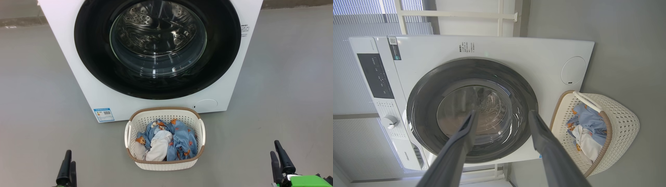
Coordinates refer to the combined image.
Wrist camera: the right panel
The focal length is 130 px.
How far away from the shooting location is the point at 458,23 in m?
1.115

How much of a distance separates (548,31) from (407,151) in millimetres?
976

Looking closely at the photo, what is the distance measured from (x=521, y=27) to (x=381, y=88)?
3.472ft

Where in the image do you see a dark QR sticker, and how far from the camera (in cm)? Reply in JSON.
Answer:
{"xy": [394, 48], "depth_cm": 35.7}

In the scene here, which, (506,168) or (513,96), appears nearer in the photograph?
(513,96)

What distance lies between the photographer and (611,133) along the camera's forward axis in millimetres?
303

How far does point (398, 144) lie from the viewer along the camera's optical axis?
0.493 m

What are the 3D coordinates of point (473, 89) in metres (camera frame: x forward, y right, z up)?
(0.474, -0.089, 0.011)

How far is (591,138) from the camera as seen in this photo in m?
0.416

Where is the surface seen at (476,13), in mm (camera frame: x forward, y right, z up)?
(1083, -179, 668)

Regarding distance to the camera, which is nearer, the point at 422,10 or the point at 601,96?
the point at 601,96

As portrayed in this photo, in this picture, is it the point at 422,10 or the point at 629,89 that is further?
the point at 422,10

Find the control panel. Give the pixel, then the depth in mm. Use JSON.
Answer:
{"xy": [374, 75], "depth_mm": 381}

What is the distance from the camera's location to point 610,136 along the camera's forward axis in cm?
30.3

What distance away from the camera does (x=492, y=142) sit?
0.566 meters

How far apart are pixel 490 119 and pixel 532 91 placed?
0.236 meters

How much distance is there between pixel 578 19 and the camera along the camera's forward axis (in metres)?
0.561

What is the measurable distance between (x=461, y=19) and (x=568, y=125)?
3.733 feet

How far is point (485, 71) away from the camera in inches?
15.12
